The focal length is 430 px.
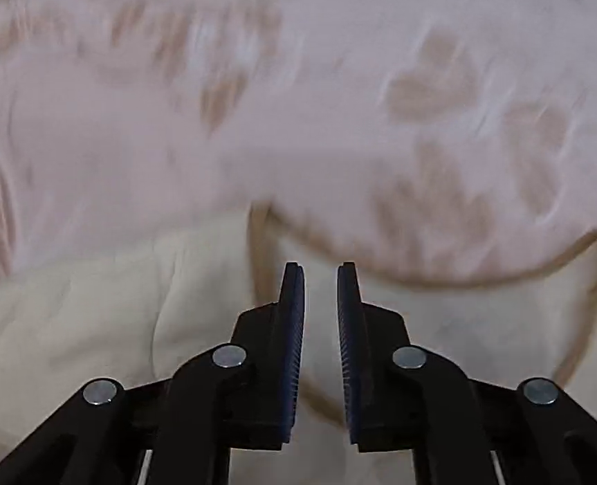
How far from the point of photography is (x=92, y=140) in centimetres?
17.1

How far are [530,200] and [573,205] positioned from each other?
33 millimetres

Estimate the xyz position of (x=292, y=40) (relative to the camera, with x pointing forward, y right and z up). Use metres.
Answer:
(0.222, -0.004, 0.114)

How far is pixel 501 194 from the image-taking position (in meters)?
0.199

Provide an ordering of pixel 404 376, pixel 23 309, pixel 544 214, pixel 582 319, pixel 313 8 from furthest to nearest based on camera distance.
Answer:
pixel 313 8
pixel 544 214
pixel 582 319
pixel 23 309
pixel 404 376

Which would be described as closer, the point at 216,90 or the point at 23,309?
the point at 23,309

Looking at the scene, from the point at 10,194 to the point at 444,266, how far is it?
0.189 m

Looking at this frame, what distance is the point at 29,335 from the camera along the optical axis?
0.432 feet

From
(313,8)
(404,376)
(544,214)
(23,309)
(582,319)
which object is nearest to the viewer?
(404,376)

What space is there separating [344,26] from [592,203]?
18.8 centimetres

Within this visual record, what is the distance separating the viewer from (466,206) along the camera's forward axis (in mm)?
192

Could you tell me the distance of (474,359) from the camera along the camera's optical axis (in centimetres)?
15.9

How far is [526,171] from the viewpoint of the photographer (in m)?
0.210

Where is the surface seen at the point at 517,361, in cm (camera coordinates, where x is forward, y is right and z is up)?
(16.1, 9.1, -5.5)

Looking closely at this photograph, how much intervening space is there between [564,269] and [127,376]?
0.655 ft

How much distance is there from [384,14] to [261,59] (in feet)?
0.342

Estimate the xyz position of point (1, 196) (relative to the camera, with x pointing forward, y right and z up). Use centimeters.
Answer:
(15.0, -12.8, 1.3)

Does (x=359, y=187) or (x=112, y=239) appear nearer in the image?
(x=112, y=239)

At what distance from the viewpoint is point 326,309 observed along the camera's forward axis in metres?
0.160

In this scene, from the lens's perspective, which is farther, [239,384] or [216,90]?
[216,90]

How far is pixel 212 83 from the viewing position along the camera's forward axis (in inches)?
7.74

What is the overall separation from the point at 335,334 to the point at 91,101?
15.1 cm

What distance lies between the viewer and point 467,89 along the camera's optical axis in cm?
23.2
